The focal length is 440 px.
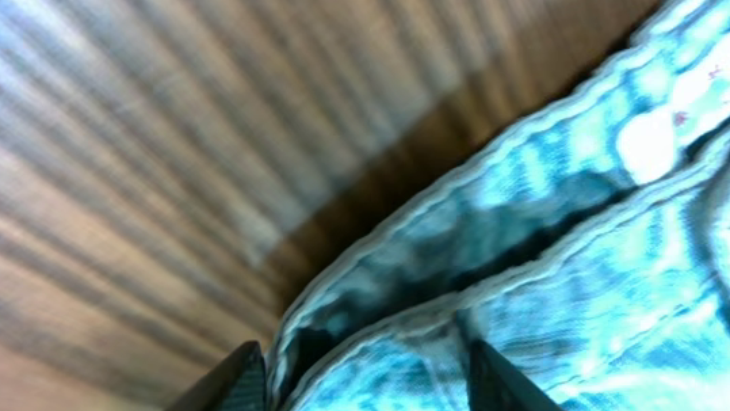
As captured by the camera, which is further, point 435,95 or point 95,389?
point 95,389

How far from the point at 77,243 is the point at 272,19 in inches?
2.26

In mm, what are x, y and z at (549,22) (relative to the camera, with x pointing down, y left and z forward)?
(-33, -33, 78)

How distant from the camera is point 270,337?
0.11 metres

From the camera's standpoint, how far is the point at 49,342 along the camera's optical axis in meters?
0.10

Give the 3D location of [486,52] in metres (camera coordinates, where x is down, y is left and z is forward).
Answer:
(-0.028, -0.022, 0.079)

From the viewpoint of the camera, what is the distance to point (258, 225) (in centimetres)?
9.1

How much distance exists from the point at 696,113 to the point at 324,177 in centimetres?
7.8

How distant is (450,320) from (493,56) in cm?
5.5

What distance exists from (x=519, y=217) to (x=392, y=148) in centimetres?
3.3

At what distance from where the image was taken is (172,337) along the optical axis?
0.11 meters

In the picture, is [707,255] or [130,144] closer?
[130,144]

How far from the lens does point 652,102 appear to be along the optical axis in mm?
87

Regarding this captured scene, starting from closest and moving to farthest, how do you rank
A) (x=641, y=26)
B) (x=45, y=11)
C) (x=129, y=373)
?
(x=45, y=11) < (x=641, y=26) < (x=129, y=373)

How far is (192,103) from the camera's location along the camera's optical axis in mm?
74

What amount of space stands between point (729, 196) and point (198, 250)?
11.6 cm

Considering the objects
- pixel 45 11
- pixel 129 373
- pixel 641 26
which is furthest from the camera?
pixel 129 373

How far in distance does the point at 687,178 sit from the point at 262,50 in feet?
0.30

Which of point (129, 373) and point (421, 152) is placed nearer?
point (421, 152)

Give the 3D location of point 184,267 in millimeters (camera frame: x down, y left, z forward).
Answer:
(13, 38, 94)

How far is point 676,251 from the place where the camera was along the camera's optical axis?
100mm

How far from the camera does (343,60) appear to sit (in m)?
0.07

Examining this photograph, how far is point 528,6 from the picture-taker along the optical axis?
76 mm
